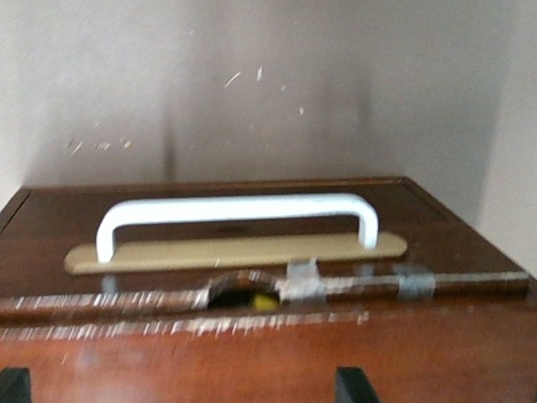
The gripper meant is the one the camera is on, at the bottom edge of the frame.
- How far laterally do the gripper fingers have to travel to be aligned with the drawer located at <239, 267>, in centimeters? Format: JSON Count right as positive.
- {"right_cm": 2.3}
- Would a 6.5cm advance of the TCP along its approach vector fall short of the drawer located at <239, 267>? Format: JSON
- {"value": true}
- Up or down from the gripper's aim in the wrist cam: how far to the drawer located at <239, 267>, in centimeters? Format: JSON Positive means up.
- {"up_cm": 0.9}
